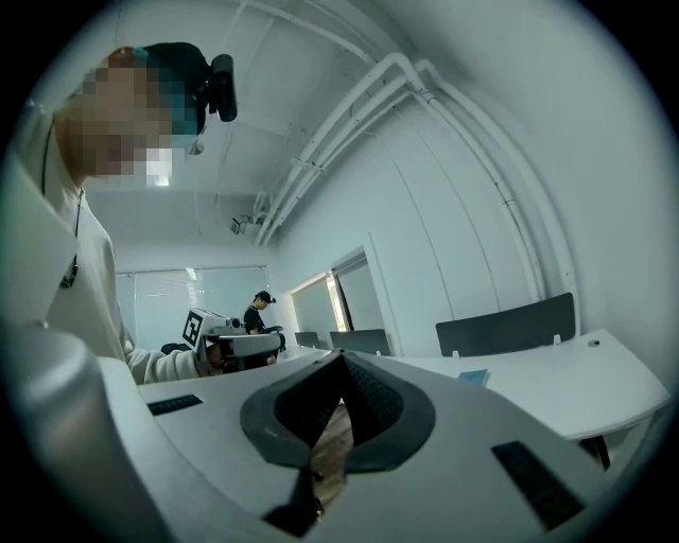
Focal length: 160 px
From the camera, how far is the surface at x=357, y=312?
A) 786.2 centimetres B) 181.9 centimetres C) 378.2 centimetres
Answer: B)
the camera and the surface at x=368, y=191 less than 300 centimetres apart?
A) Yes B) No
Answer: A)
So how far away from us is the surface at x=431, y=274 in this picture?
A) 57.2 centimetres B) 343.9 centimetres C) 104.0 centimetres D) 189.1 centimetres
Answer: C)
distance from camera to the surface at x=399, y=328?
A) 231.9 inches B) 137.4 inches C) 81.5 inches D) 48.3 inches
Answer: D)
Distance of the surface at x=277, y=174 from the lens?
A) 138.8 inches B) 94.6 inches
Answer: B)
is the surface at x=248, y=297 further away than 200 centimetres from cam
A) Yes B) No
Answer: A)
